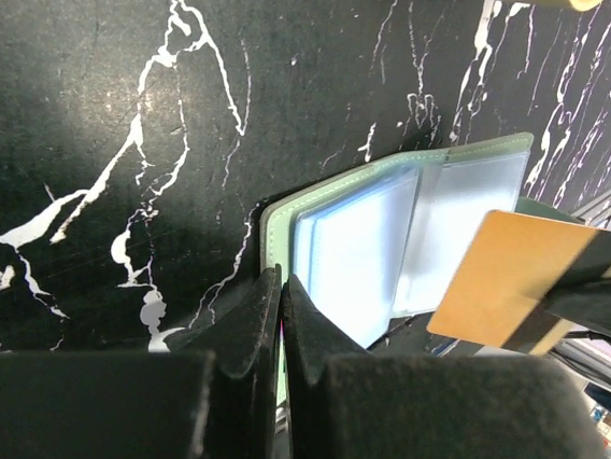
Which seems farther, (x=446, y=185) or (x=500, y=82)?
(x=500, y=82)

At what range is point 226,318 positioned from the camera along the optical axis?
0.319 feet

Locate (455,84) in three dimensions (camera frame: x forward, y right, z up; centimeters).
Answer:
(19.5, 6.9, 6.6)

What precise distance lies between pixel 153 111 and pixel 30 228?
40 mm

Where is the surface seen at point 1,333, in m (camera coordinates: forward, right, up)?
(0.100, -0.075, -0.026)

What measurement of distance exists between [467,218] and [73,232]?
0.583 feet

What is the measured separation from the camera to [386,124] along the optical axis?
0.172m

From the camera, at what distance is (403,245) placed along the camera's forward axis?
20.9 centimetres

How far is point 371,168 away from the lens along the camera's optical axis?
0.566 ft

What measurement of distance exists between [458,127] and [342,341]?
6.49 inches

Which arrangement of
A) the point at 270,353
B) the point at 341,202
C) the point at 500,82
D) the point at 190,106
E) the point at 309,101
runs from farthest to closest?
the point at 500,82
the point at 341,202
the point at 309,101
the point at 190,106
the point at 270,353

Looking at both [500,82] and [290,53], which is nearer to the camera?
[290,53]

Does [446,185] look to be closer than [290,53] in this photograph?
No

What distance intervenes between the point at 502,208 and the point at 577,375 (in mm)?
701

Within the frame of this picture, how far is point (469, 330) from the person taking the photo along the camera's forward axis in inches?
7.64

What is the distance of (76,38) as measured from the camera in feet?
0.275

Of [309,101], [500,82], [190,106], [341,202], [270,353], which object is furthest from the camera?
[500,82]

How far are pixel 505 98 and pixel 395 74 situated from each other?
0.357ft

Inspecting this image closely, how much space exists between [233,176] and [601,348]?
2.654 ft

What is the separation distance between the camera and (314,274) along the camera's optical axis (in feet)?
0.533

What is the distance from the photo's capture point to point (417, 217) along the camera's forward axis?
20.5 centimetres

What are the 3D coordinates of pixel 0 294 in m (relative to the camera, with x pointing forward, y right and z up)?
(0.096, -0.072, -0.015)

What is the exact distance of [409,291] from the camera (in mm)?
232
